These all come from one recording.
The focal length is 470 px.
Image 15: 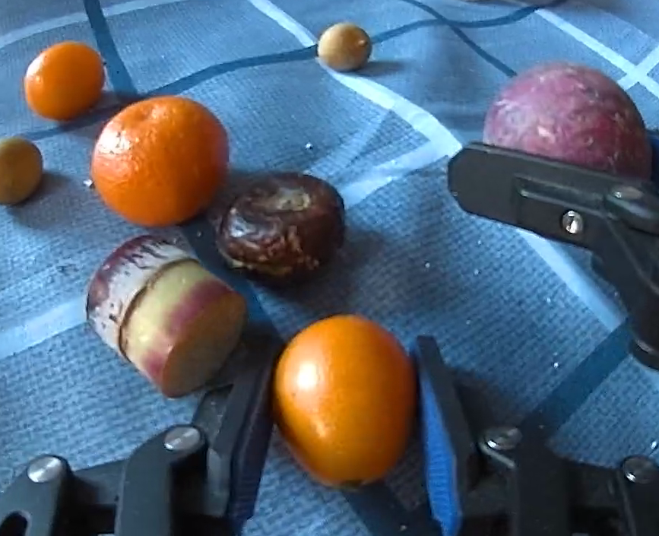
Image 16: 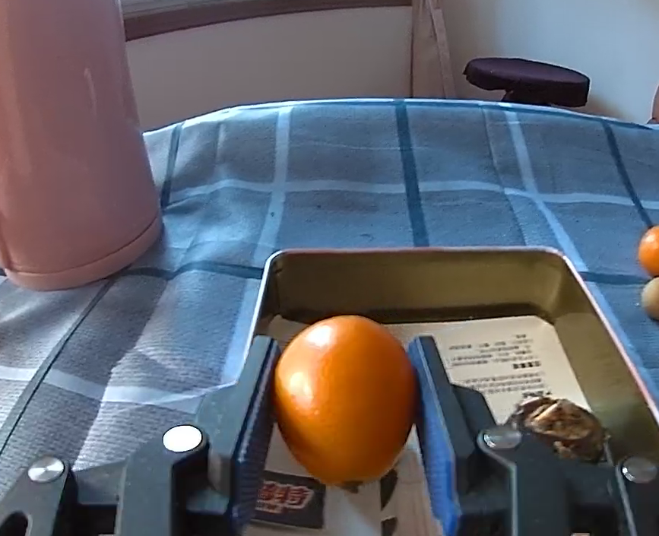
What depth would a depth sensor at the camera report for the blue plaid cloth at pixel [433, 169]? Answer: About 35.9 centimetres
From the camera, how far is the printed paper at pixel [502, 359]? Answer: About 21.8 centimetres
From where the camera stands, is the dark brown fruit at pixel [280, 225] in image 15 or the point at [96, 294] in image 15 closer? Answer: The point at [96, 294] in image 15
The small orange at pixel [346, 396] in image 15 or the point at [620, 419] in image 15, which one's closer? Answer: The small orange at pixel [346, 396] in image 15
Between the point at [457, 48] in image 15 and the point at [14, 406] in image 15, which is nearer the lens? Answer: The point at [14, 406] in image 15
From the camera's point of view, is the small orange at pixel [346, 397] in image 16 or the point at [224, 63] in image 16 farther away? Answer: The point at [224, 63] in image 16
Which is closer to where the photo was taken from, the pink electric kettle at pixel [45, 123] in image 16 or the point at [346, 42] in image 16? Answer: The pink electric kettle at pixel [45, 123] in image 16
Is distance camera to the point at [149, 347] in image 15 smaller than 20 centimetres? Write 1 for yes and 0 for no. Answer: 1
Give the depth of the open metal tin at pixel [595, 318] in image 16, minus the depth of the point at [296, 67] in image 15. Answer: -4.1 centimetres
